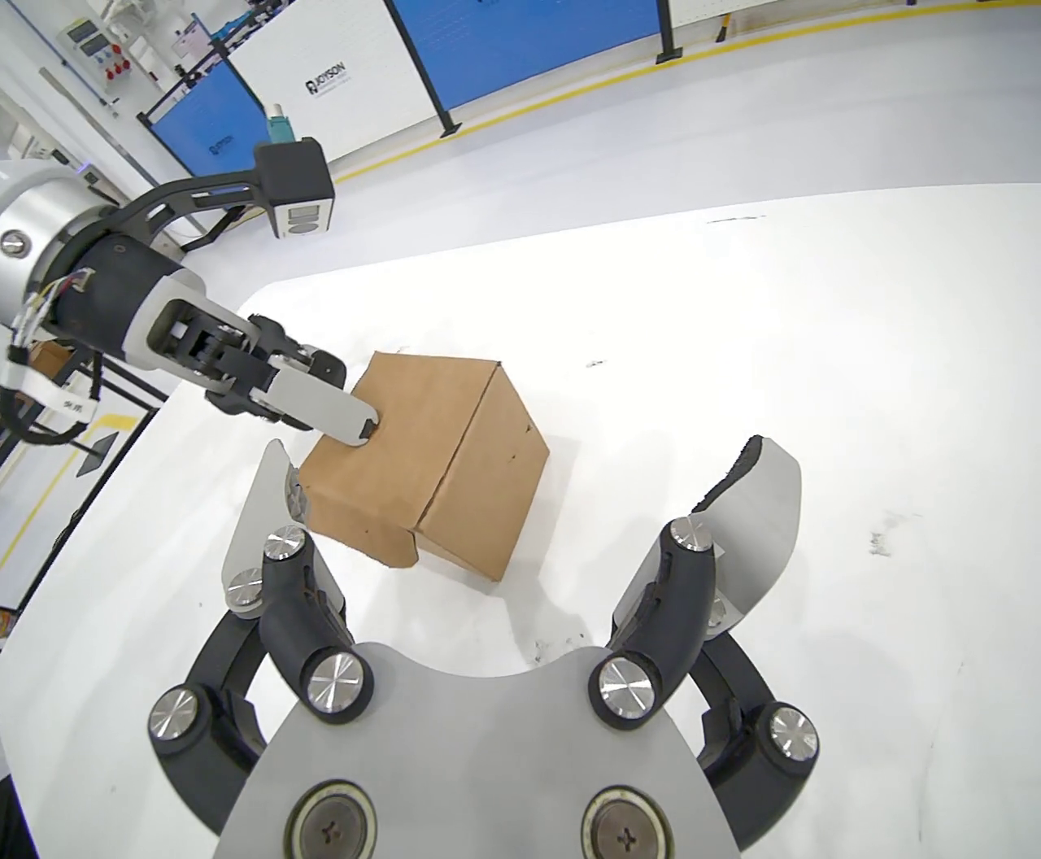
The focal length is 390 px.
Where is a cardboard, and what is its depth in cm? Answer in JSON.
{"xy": [450, 469], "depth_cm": 15.9}
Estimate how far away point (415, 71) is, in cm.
239.9
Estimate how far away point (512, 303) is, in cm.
31.9
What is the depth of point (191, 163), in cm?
321.4
